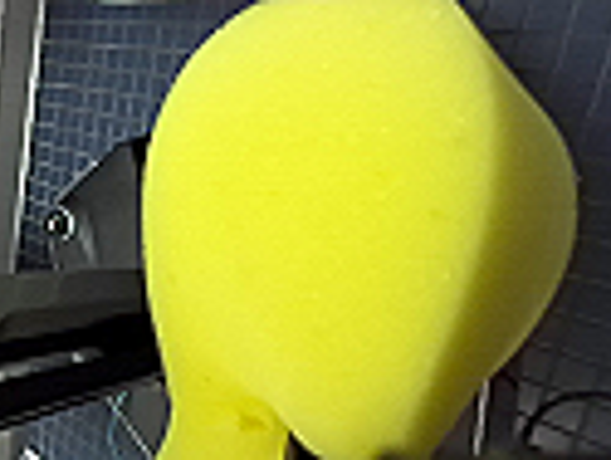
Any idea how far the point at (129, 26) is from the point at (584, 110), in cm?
84.0

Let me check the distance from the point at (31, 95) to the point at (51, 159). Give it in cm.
18.2

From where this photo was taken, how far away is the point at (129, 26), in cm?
88.1

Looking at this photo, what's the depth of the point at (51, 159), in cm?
100.2

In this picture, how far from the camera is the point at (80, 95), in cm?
95.0

